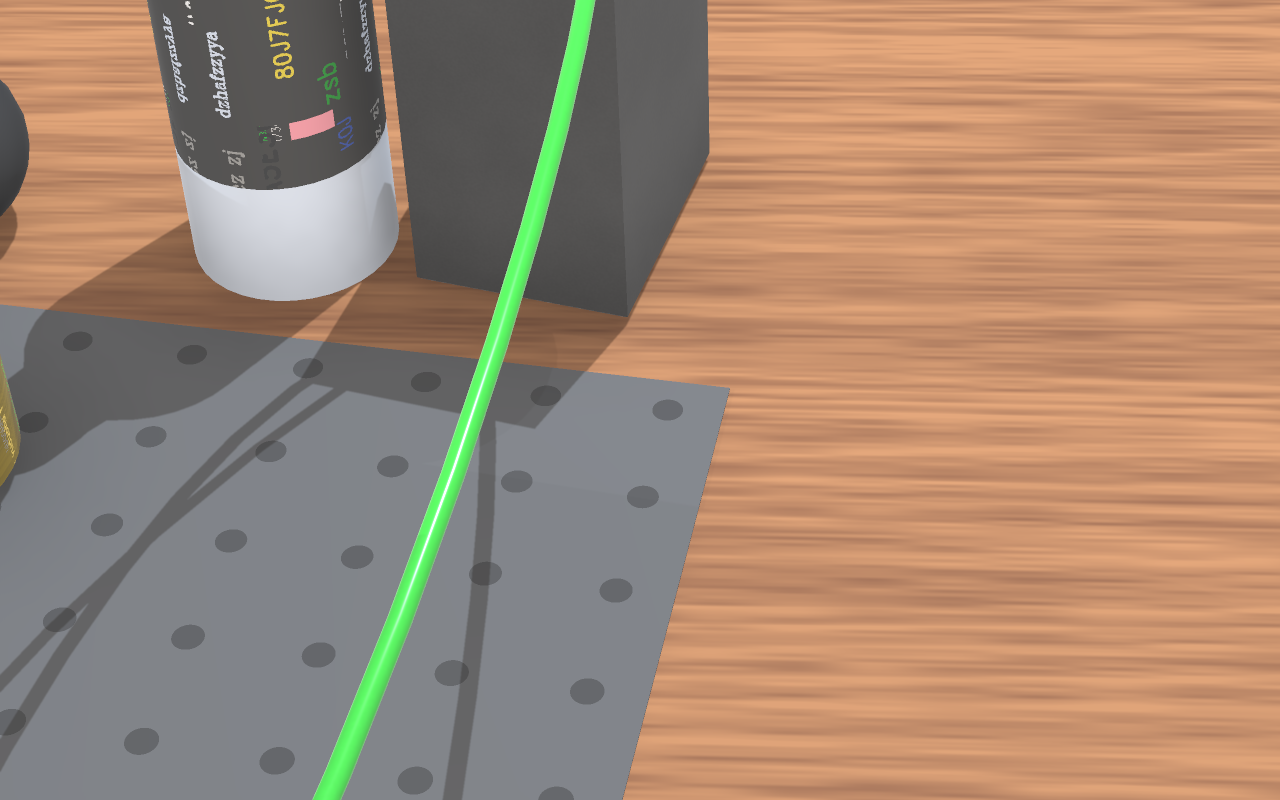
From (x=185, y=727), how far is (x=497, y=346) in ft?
0.71

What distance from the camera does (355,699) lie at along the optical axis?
382mm

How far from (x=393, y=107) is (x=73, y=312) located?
127 millimetres

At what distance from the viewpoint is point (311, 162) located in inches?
27.23

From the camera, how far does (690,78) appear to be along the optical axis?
2.378 ft

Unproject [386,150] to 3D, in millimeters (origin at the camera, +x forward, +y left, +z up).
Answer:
(719, 72, 71)

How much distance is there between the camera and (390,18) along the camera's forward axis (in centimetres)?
66.4

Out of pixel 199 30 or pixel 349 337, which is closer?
pixel 199 30

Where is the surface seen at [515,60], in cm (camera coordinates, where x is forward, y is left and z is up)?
(66.0, 3.2, 8.9)

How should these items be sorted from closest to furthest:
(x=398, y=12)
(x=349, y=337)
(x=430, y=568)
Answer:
1. (x=430, y=568)
2. (x=398, y=12)
3. (x=349, y=337)

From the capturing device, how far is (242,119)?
679 millimetres

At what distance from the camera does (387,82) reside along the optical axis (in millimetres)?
800

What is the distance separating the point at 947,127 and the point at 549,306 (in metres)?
0.14

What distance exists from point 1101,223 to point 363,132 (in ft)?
0.71

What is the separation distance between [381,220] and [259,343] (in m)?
0.05

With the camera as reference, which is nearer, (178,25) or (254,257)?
(178,25)

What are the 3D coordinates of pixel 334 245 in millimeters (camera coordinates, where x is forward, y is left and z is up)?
(714, 86, 44)

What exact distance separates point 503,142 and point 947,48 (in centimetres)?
18.8

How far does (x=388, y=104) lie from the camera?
2.595 feet

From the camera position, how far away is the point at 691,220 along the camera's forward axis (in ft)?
2.44

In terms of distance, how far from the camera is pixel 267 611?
24.90 inches

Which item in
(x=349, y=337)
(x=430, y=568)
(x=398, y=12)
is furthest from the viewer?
(x=349, y=337)
